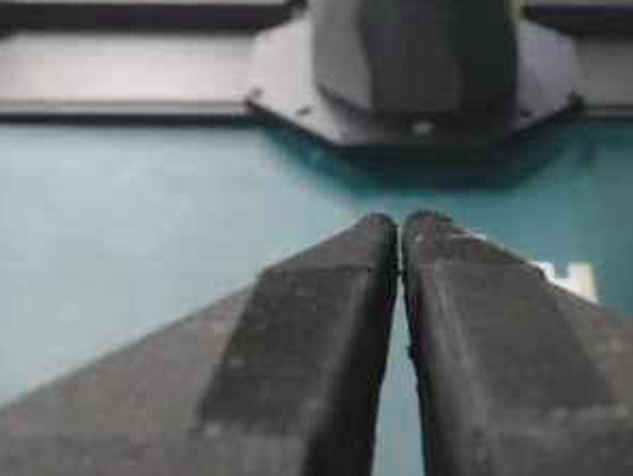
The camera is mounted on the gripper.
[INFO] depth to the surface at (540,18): 35.3 inches.
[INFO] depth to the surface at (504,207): 28.1 inches.
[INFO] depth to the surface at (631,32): 35.2 inches.
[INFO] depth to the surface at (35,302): 26.1 inches.
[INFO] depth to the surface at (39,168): 30.6 inches.
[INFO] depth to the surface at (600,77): 33.1 inches.
